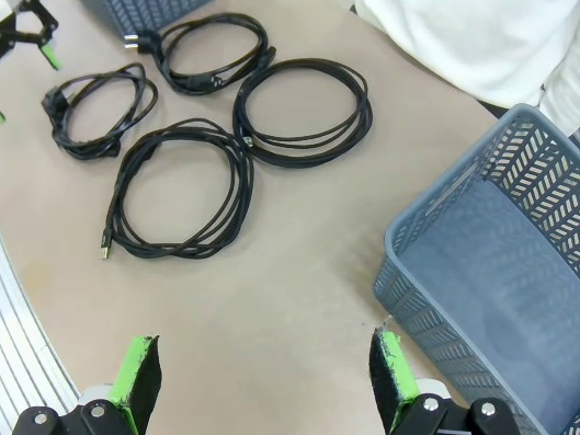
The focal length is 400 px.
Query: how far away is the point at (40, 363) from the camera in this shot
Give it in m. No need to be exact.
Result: around 0.50 m
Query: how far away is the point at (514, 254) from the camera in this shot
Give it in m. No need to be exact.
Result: around 0.39 m
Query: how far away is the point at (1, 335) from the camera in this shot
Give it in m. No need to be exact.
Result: around 0.51 m
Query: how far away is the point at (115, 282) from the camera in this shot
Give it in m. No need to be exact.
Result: around 0.40 m
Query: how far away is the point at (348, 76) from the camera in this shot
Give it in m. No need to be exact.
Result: around 0.48 m
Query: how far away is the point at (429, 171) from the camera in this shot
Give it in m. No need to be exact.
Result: around 0.44 m
